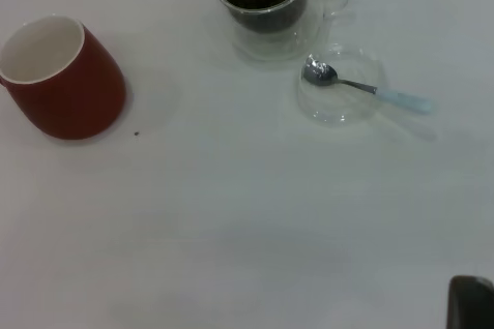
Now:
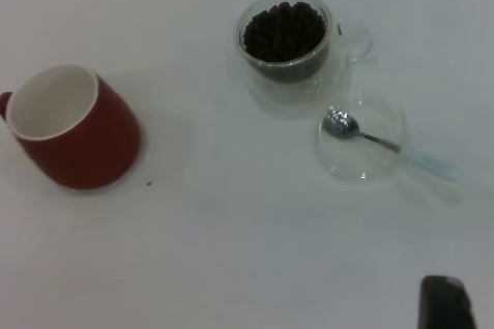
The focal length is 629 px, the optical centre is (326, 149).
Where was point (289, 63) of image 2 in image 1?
[268, 9]
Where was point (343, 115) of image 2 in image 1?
[321, 64]
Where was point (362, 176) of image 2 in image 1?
[342, 118]
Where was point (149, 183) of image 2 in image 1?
[136, 133]
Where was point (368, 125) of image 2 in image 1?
[346, 73]
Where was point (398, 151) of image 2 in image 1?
[374, 92]
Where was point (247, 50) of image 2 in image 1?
out of view
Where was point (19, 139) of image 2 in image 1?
[9, 86]
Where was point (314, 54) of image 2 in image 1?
[292, 1]
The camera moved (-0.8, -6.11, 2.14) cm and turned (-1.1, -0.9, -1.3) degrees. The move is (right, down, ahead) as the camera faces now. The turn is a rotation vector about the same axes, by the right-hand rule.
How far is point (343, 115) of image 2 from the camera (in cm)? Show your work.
Match in image 1: (321, 64)
Lens distortion: small
Without the rotation = (321, 64) rotated by (1.1, 0.9, 1.3) degrees = (333, 52)
Parallax in y = 52 − 115 = -63 px
Pixels from centre = 52 − 149 = -97 px
Depth = (focal length × move down − pixels from centre × move ahead) ÷ parallax = (629 × (-6.11) − (-97) × 2.14) ÷ (-63) = (-3843.19 − (-207.58)) ÷ (-63) = -3635.61 ÷ (-63) = 57.7 cm
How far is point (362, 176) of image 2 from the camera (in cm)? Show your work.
Match in image 1: (342, 118)
Lens distortion: small
Without the rotation = (342, 118) rotated by (1.1, 0.9, 1.3) degrees = (353, 106)
Parallax in y = 106 − 176 = -70 px
Pixels from centre = 106 − 149 = -43 px
Depth = (focal length × move down − pixels from centre × move ahead) ÷ parallax = (629 × (-6.11) − (-43) × 2.14) ÷ (-70) = (-3843.19 − (-92.02)) ÷ (-70) = -3751.17 ÷ (-70) = 53.6 cm
